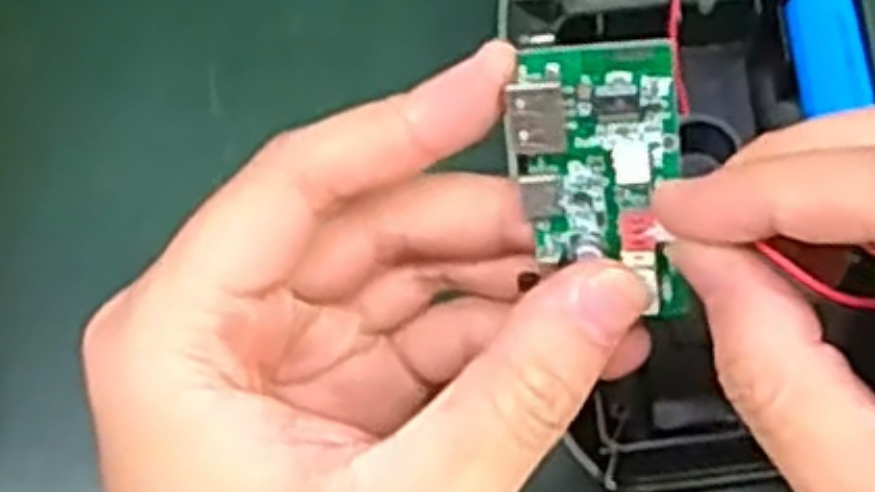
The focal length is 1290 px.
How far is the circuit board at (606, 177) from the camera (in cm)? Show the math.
Edges: (638, 41), (650, 317)
Physical size: about 5.2 cm
Size in the image = sqrt((650 - 638)^2 + (317 - 41)^2) = 276 px
Distance = focal length * physical size / size in the image = 1290 * 5.2 / 276 = 24.3 cm
